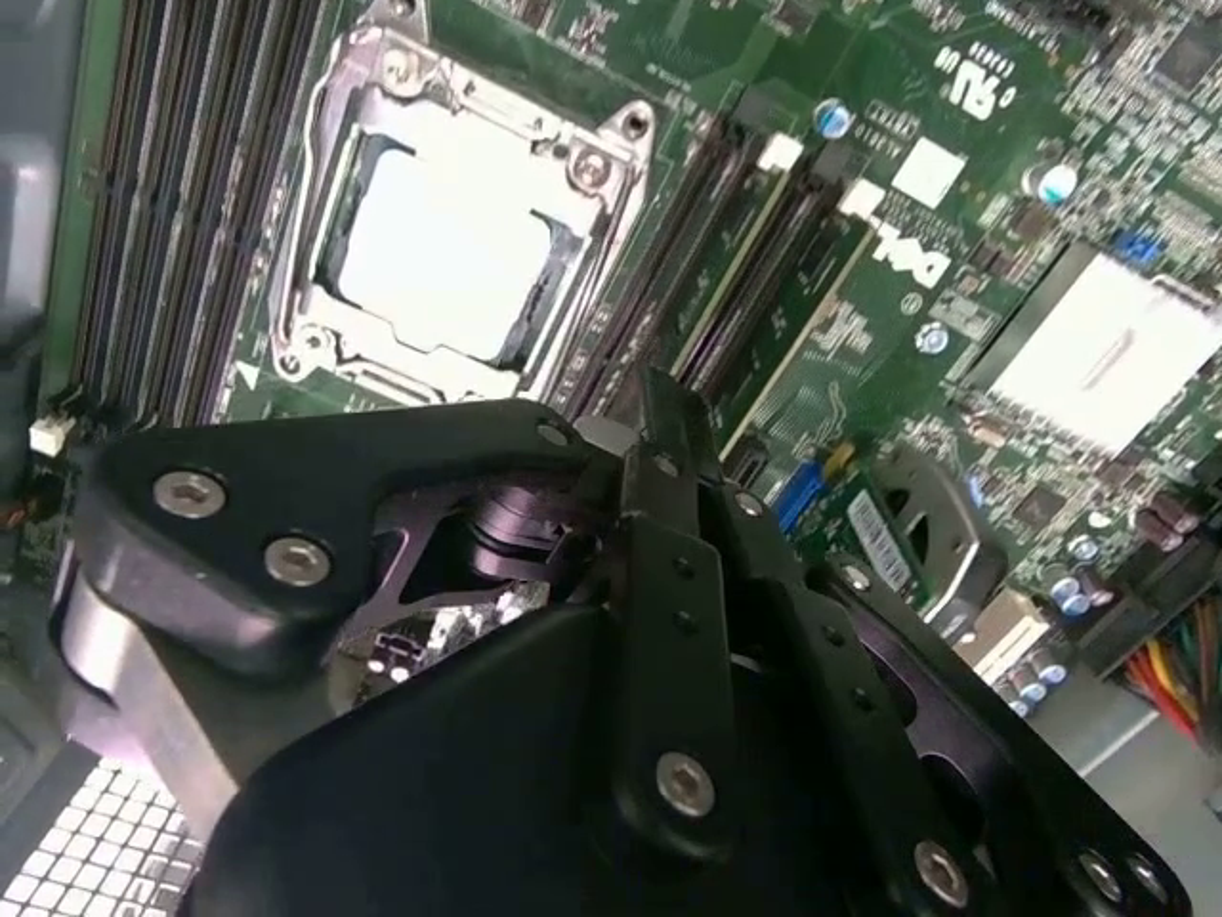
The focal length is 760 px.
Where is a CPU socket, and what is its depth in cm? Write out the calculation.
Location: (464, 218)
Opposite edges: (304, 180), (617, 251)
Size in the image = √((617 - 304)² + (251 - 180)²) = 321 px
Real size ≈ 7.6 cm
Distance = focal length · real size / size in the image = 760 · 7.6 / 321 = 18.0 cm
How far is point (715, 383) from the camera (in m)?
0.200
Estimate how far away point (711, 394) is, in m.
0.201
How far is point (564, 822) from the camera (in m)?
0.063
